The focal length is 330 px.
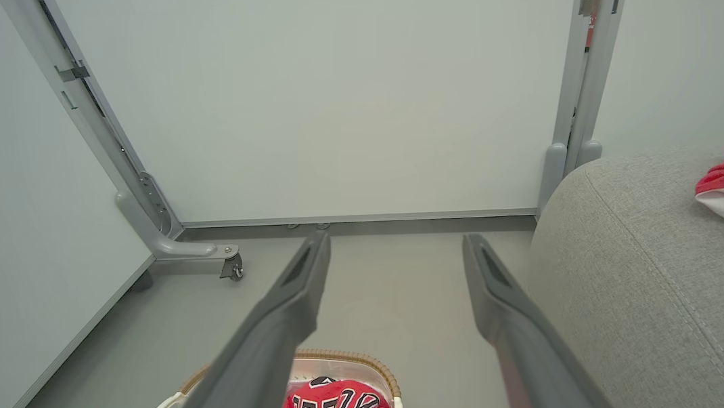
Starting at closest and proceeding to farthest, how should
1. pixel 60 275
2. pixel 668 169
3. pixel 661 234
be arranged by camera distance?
pixel 661 234 < pixel 668 169 < pixel 60 275

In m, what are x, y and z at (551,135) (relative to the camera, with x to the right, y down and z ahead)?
(0.381, -0.138, 0.643)

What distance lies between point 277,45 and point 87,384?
0.751m

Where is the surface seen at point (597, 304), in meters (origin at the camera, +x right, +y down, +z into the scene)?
(0.223, 0.095, 0.294)

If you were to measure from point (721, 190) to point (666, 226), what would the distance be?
0.160ft

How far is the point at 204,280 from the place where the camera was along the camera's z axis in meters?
0.843

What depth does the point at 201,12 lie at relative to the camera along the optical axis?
62.7 centimetres

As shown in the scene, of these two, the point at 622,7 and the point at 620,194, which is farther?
the point at 622,7

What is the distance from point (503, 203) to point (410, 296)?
30.3cm

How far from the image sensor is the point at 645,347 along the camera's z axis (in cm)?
23.3

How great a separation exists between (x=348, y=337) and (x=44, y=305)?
0.538 meters

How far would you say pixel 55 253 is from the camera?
24.11 inches

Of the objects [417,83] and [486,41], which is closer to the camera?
[486,41]

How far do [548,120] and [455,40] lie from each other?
9.47 inches

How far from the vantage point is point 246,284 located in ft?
2.628

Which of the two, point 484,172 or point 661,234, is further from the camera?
point 484,172

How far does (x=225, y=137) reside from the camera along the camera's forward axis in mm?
765

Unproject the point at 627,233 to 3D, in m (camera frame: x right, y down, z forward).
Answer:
(0.253, 0.028, 0.295)

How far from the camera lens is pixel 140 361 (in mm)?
671

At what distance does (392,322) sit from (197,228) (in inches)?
27.07

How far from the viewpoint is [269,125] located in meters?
0.732

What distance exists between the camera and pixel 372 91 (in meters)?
0.657

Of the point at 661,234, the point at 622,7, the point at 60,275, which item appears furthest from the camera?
the point at 60,275
